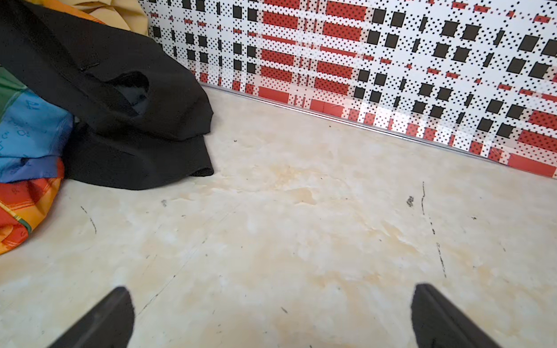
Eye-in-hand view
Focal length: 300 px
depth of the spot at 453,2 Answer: 42.7 cm
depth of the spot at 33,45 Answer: 33.7 cm
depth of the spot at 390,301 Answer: 30.3 cm
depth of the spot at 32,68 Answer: 32.8 cm
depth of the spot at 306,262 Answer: 32.4 cm
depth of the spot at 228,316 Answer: 27.8 cm
